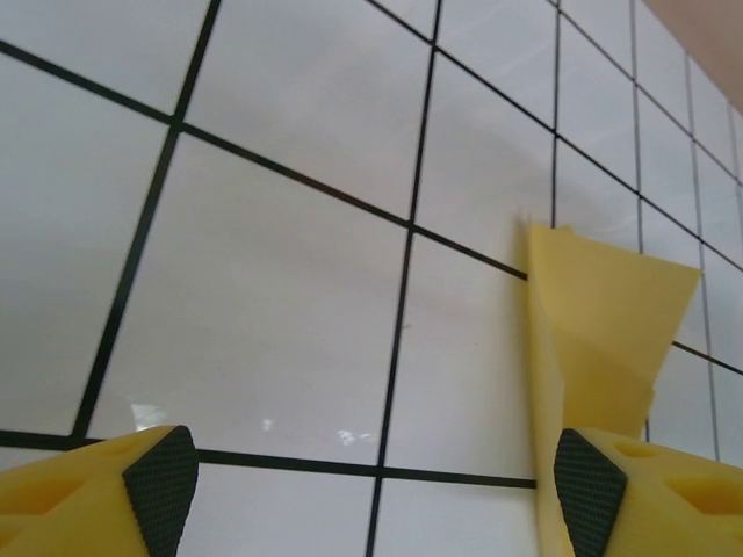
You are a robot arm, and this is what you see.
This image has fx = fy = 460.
Report fingertip-to-yellow paper @ (607,304) range.
A) 123 millimetres
B) 225 millimetres
B
